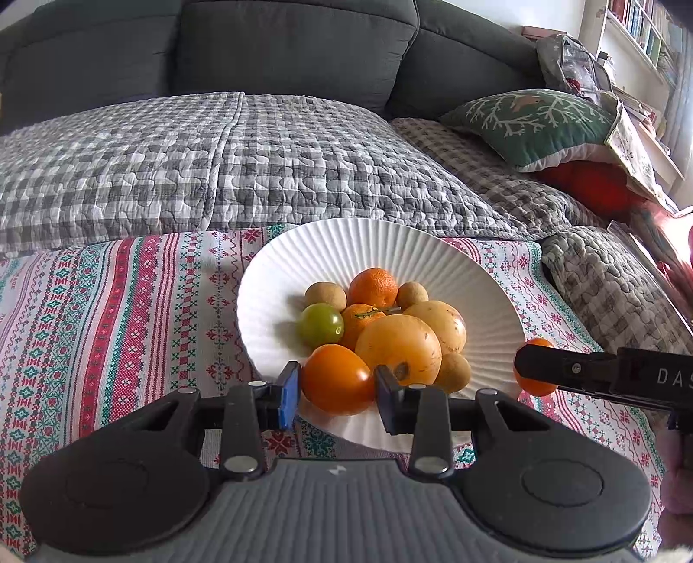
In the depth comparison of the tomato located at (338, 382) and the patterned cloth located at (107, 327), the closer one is the tomato.
